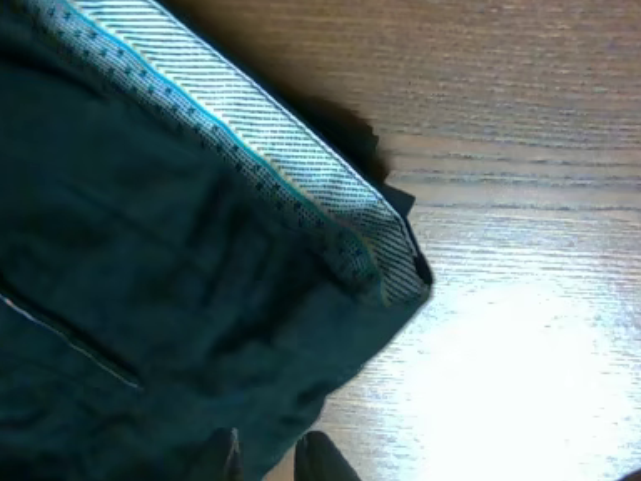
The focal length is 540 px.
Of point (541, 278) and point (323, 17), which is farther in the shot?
point (541, 278)

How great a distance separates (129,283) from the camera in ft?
0.774

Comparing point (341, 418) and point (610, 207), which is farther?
point (341, 418)

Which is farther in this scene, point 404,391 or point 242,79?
point 404,391

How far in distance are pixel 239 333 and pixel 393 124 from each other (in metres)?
0.110

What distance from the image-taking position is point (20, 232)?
22.8 cm

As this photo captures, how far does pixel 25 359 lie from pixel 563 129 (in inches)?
10.20

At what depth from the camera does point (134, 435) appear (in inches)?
10.25

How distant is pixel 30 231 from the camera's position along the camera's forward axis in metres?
0.228

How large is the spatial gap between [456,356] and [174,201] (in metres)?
0.148

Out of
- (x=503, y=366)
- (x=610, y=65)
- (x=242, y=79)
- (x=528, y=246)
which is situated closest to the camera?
(x=242, y=79)

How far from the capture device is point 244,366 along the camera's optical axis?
0.791 feet

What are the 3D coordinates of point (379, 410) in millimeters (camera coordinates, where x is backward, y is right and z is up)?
(-270, 29, -84)

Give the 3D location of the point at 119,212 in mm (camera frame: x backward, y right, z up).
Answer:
(-225, -86, 12)

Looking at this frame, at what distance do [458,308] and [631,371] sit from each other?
91mm

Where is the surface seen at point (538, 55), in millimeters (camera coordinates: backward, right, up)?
(-215, 81, 69)

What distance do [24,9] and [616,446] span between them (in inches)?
13.13

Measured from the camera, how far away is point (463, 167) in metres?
0.229

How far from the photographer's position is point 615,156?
0.230m

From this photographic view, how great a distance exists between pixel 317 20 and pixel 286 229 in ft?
0.268

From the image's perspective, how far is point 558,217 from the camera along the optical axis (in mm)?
238

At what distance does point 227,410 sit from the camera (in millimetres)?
251

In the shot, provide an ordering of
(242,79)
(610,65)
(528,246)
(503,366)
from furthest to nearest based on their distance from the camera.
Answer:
(503,366) → (528,246) → (610,65) → (242,79)
